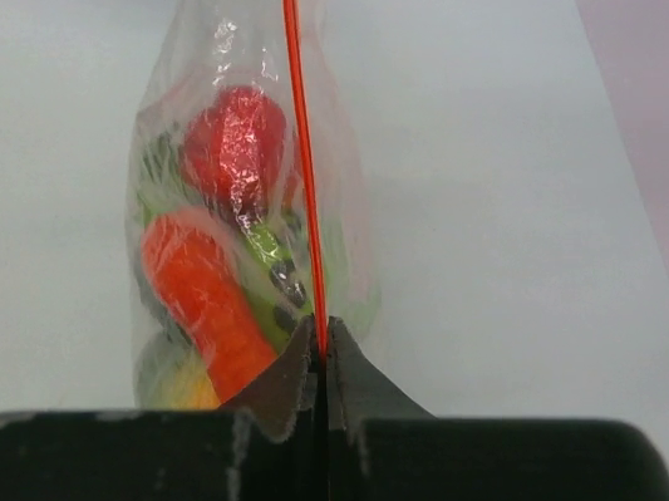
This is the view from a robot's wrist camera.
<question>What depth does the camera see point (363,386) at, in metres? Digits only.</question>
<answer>0.091</answer>
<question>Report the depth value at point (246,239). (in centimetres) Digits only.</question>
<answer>21.3</answer>
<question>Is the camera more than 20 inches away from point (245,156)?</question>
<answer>No.</answer>
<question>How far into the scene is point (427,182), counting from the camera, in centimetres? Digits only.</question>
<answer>41.9</answer>
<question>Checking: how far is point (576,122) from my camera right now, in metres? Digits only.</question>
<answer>0.504</answer>
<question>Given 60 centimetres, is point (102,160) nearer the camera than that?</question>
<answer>Yes.</answer>
